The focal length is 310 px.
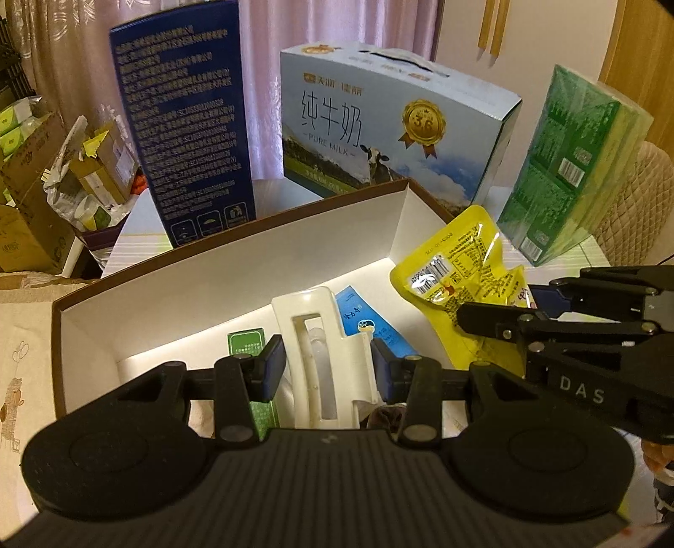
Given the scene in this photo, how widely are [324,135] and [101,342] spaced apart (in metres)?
0.33

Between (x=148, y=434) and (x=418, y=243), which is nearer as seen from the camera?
(x=148, y=434)

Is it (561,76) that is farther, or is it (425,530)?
(561,76)

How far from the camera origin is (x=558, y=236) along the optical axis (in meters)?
0.32

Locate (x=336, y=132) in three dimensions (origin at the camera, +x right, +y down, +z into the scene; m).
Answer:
(-0.001, -0.177, 0.334)

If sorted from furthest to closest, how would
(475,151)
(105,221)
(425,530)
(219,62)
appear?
(105,221) → (475,151) → (219,62) → (425,530)

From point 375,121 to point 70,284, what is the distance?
92.7 centimetres

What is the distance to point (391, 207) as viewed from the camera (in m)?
0.29

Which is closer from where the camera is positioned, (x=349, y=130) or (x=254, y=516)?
(x=254, y=516)

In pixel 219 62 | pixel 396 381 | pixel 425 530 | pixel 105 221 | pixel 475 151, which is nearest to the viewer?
pixel 425 530

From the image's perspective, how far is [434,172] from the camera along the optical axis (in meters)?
0.29

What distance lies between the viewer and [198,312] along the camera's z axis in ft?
0.85

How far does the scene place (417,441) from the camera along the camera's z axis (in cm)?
6.1

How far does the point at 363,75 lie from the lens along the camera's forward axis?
26.2 cm

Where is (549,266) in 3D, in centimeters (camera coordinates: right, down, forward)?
(29.7, -2.6, 36.6)

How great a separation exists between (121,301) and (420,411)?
9.37 inches

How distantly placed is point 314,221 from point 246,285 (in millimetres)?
82

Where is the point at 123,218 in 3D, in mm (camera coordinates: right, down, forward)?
(-642, -198, 759)

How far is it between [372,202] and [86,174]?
852 mm

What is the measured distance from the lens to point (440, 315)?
19.5 cm

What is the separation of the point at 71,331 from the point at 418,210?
332 millimetres

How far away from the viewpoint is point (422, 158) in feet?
0.94

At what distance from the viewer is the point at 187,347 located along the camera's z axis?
10.67 inches
